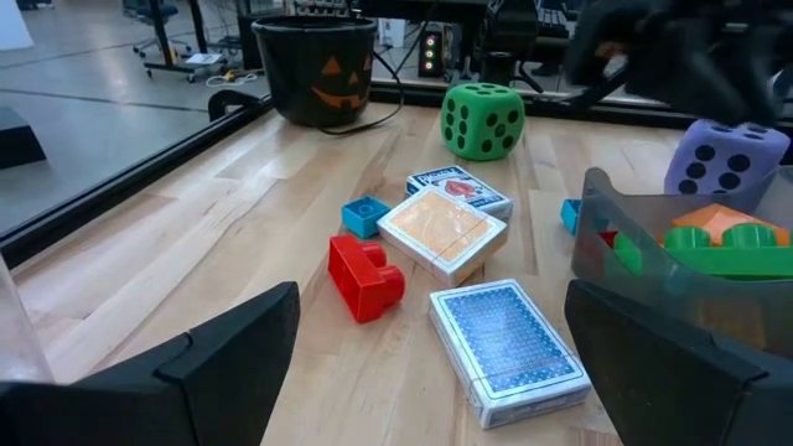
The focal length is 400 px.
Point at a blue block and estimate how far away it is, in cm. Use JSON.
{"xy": [362, 211], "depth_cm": 36.3}
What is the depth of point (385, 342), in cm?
26.6
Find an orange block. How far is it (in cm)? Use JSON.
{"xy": [714, 217], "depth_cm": 27.4}
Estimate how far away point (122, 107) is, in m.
3.162
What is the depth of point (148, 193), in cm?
42.2
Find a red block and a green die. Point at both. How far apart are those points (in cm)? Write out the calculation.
Red block: at (369, 280), depth: about 27.3 cm
Green die: at (483, 105), depth: about 47.7 cm
Gap across the image: about 21.7 cm
Depth gap = 47.7 - 27.3 = 20.4 cm
Straight-line distance = sqrt(gap across the image^2 + depth gap^2) = sqrt(21.7^2 + 20.4^2) = 29.8 cm
